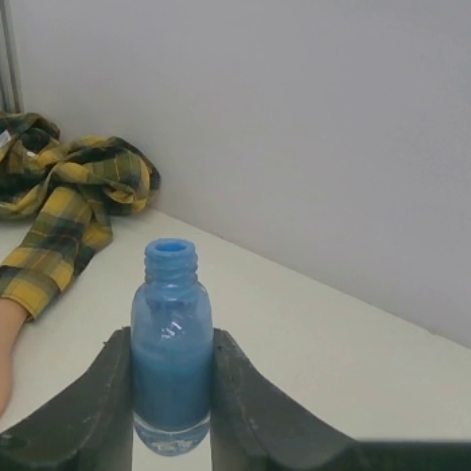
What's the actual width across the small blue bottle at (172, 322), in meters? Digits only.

0.019

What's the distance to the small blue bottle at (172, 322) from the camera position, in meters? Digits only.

0.120

